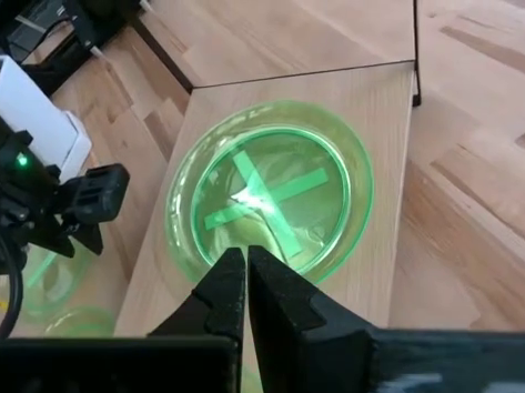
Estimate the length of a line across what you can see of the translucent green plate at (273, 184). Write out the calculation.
Actual size: about 15.3 cm
Opposite edges: (170, 190), (372, 192)
Size in the image = sqrt((372 - 170)^2 + (192 - 190)^2) = 202 px
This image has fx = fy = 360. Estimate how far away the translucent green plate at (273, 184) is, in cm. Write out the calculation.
Depth = focal length * actual size / size in the image = 360 * 15.3 / 202 = 27.3 cm
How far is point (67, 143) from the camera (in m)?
0.464
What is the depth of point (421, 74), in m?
0.298
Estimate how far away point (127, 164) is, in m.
0.441
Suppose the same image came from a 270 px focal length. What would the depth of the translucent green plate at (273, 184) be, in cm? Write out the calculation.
Depth = focal length * actual size / size in the image = 270 * 15.3 / 202 = 20.5 cm
